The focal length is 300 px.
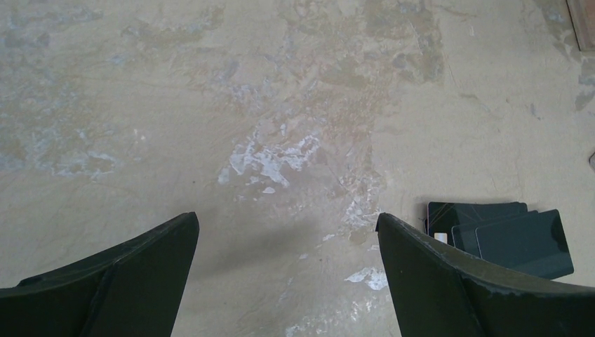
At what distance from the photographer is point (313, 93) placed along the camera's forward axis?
23.3cm

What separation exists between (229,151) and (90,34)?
12.3cm

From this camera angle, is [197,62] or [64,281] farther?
[197,62]

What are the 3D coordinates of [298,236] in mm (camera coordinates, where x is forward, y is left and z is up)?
(216, 3, -46)

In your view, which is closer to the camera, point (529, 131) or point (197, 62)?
point (197, 62)

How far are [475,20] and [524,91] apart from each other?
0.265 feet

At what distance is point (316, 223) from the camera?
22.0cm

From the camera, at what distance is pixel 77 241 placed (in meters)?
0.186

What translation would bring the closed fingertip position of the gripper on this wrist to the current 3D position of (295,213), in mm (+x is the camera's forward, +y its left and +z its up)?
(69, -3, -6)

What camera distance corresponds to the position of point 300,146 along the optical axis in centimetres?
22.5

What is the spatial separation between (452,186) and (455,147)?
34 millimetres

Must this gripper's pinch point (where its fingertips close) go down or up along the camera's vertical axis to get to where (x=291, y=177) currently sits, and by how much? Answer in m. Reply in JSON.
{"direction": "up", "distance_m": 0.020}

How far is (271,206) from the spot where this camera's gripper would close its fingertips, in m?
0.068

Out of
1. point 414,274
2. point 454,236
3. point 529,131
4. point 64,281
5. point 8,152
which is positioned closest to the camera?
point 64,281

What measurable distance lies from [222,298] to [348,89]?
179mm

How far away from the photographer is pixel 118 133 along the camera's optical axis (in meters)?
0.199

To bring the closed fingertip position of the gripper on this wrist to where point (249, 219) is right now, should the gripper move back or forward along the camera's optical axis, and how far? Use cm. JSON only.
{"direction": "forward", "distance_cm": 6.2}

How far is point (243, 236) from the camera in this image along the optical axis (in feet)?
0.681

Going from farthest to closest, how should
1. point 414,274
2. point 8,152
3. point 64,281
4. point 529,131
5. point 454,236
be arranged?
1. point 529,131
2. point 454,236
3. point 8,152
4. point 414,274
5. point 64,281

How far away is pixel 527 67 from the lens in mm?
285

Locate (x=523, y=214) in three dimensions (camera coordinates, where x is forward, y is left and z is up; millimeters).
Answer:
(244, -181, -35)

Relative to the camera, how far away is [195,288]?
19.7 cm

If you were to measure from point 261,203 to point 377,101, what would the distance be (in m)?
0.124

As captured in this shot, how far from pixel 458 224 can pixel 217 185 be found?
7.21 inches

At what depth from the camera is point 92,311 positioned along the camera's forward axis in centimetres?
7.3

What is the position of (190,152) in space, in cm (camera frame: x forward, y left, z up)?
(20.8, 7.7, 1.3)

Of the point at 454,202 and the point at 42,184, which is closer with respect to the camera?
the point at 42,184
